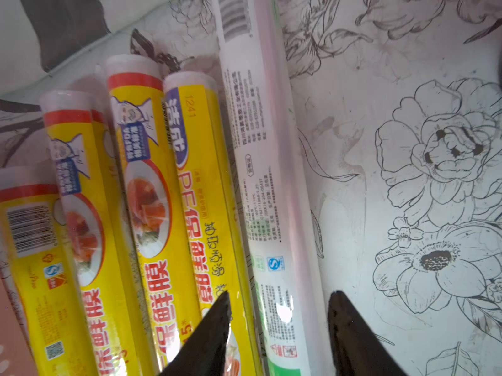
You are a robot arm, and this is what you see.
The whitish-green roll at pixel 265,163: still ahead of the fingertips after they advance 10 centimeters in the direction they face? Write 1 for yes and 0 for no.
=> 0
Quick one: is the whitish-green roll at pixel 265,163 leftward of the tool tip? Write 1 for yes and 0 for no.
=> 1
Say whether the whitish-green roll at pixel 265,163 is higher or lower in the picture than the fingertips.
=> higher
